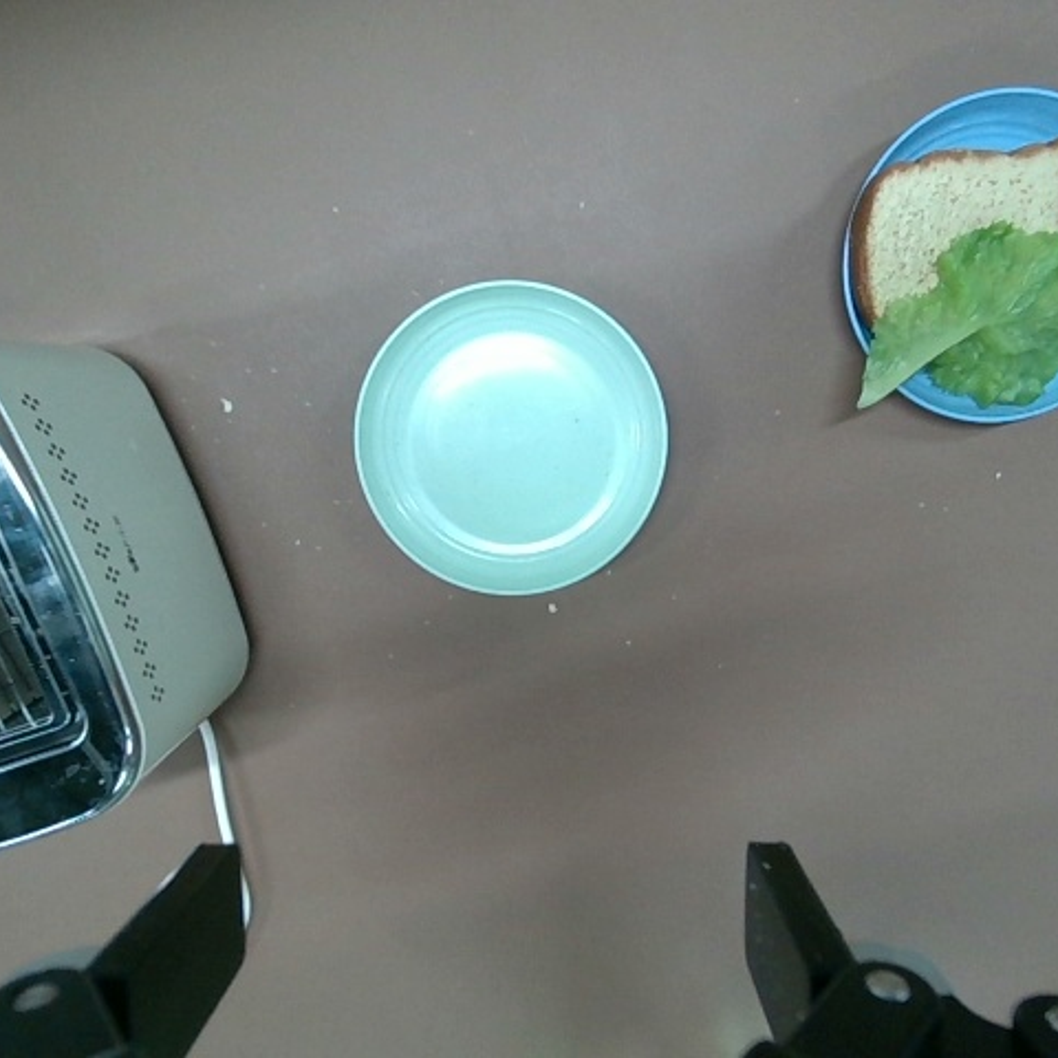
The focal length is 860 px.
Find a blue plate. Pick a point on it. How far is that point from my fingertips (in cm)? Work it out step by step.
Where the fingertips would meet: at (497, 861), depth ≈ 16.4 cm
Blue plate: at (512, 417), depth ≈ 55.7 cm
Ahead = object depth - fingertip depth = 55.7 - 16.4 = 39.3 cm
Right of the fingertips ≈ -1.5 cm
Down from the fingertips ≈ -14.1 cm
Straight-line distance = √(ahead² + right² + down²) = √(39.3² + (-1.5)² + (-14.1)²) = 41.8 cm
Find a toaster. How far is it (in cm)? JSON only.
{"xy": [18, 494], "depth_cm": 38.9}
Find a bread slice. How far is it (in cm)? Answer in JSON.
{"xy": [924, 203], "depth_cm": 50.5}
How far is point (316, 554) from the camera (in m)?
0.580
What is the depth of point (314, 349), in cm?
55.5
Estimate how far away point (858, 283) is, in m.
0.515
